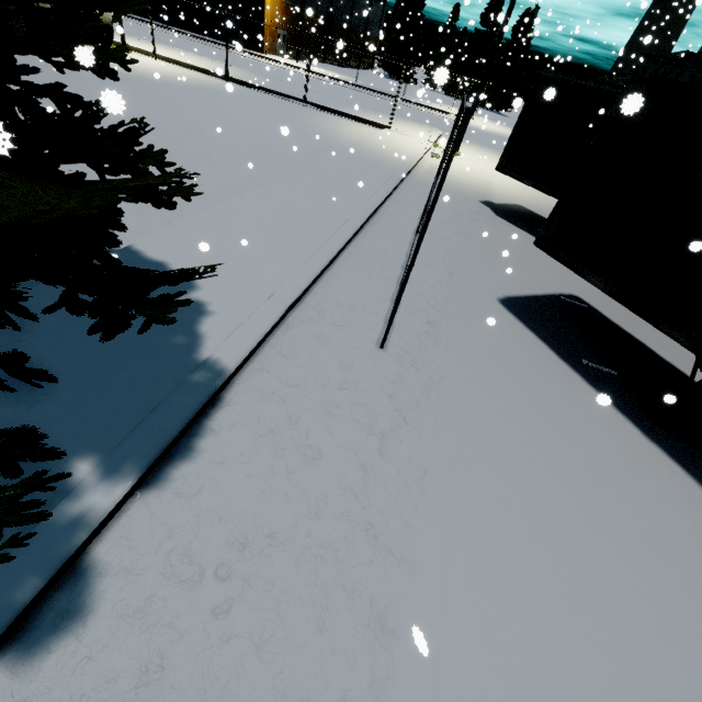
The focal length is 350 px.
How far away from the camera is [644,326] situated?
27.1 feet

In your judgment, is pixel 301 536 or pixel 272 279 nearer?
pixel 301 536

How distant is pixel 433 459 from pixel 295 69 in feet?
151

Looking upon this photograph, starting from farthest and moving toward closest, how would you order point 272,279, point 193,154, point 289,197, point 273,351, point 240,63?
1. point 240,63
2. point 193,154
3. point 289,197
4. point 272,279
5. point 273,351

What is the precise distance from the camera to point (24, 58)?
14250 mm

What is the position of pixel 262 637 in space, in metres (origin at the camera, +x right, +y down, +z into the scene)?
(-0.64, 2.07, 2.54)

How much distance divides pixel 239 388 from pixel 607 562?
4408mm

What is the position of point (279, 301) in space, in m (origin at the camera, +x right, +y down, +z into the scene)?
(-1.10, -0.76, 5.36)

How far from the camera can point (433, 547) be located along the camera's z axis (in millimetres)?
3402

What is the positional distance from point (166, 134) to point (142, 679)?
42.9 feet

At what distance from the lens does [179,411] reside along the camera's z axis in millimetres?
3553

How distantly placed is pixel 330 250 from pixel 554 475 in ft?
17.4

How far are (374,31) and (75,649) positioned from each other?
97.7 metres

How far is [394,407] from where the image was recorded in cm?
449

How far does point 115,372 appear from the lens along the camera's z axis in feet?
12.4

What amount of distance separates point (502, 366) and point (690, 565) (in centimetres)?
313

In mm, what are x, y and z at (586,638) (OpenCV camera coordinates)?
(2080, 2546, 3104)

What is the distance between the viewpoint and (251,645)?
98.5 inches

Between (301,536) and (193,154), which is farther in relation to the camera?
(193,154)

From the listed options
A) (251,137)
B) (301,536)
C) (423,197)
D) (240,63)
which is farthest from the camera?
(240,63)

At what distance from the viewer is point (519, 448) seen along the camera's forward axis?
4.59m

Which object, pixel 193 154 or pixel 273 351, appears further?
pixel 193 154

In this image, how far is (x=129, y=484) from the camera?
297cm
